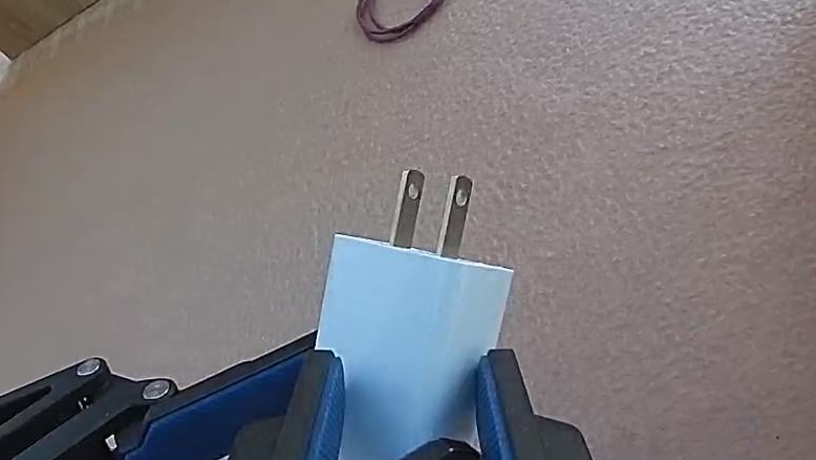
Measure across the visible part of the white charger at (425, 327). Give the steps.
True size ≈ 3.7 cm
Edges: (321, 309), (496, 340)
Apparent size = √((496 - 321)² + (340 - 309)²) = 178 px
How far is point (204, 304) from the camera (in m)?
0.312
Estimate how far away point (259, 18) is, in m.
0.383
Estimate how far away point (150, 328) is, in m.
0.329
